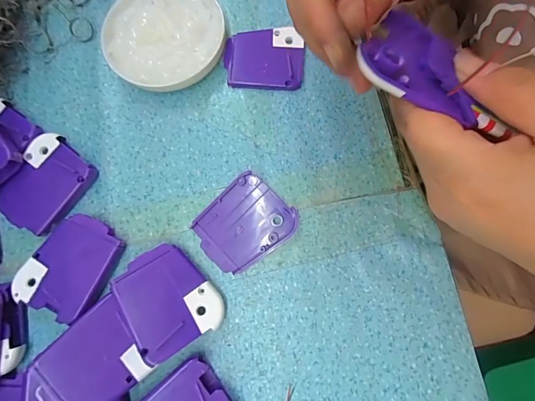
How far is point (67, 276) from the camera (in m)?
0.213
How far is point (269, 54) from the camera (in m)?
0.257
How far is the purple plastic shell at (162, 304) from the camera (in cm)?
20.7
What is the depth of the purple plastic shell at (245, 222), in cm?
22.8
